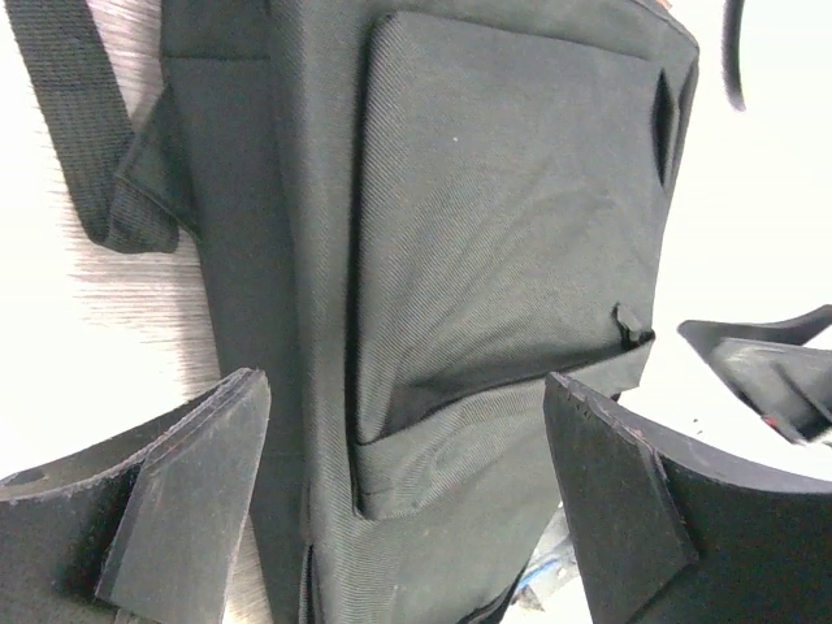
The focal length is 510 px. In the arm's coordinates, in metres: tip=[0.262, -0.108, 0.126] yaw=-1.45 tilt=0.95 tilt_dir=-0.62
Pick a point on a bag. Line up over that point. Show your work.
Bag: pixel (423, 200)
Where the gripper would land: (335, 351)
Error right in the picture ~ 0.036 m
Error up in the picture ~ 0.050 m
Picture right, in the arm's axes = (cos(yaw), sin(yaw)) = (cos(-1.45), sin(-1.45)) = (0.121, -0.993)
Picture up, in the arm's axes = (-sin(yaw), cos(yaw)) = (0.993, 0.121)
Move = error right * picture right + error up * picture up = 0.036 * (0.121, -0.993) + 0.050 * (0.993, 0.121) = (0.054, -0.030) m
Target = tip + move = (0.262, -0.108) + (0.054, -0.030) = (0.316, -0.138) m
Distance to move = sqrt(0.054**2 + (-0.030)**2) = 0.062 m
Already lined up (within 0.02 m)? 0.062 >= 0.02, so no
